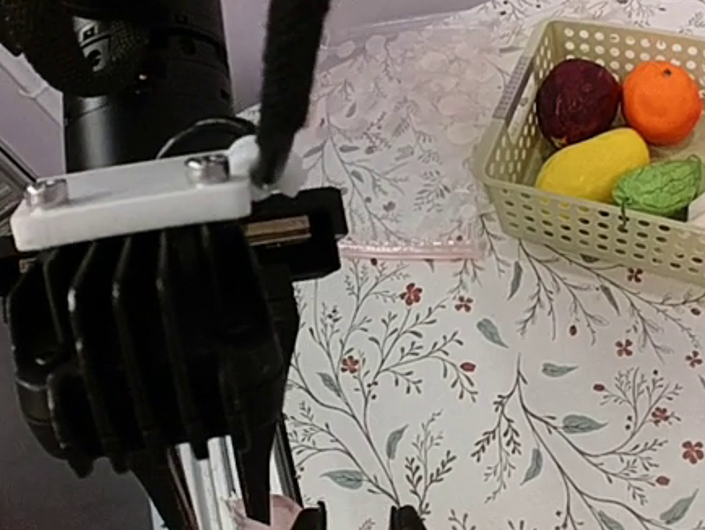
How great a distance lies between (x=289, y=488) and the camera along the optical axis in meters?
0.405

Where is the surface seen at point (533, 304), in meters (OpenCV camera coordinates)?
(0.141, 0.032, 0.417)

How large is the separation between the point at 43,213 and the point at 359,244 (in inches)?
17.21

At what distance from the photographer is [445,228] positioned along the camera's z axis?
48.2 centimetres

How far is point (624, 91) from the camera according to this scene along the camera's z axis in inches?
16.94

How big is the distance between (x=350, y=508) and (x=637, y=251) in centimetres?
28.4

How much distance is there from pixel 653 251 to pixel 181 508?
1.170ft

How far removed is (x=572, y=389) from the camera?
1.220ft

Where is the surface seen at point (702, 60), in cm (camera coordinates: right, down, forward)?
(31.2, -17.8, 40.1)

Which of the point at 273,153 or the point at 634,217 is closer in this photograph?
the point at 273,153

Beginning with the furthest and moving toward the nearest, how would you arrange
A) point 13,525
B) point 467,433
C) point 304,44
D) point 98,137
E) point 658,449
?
point 13,525
point 467,433
point 658,449
point 98,137
point 304,44

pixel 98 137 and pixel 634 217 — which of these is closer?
pixel 98 137

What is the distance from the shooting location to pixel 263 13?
25.06 inches

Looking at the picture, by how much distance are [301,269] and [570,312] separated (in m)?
0.317

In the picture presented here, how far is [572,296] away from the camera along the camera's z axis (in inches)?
16.08

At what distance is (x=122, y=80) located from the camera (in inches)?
5.47

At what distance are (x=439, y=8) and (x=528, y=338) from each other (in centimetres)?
49.9

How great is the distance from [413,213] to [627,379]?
0.788 feet

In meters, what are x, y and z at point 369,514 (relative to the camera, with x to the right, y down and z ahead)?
(0.013, 0.181, 0.374)

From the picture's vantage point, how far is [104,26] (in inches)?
5.25

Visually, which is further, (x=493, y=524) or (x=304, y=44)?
(x=493, y=524)

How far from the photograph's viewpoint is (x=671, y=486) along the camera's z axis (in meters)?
0.309

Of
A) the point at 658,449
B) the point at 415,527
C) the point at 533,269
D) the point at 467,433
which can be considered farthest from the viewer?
the point at 533,269
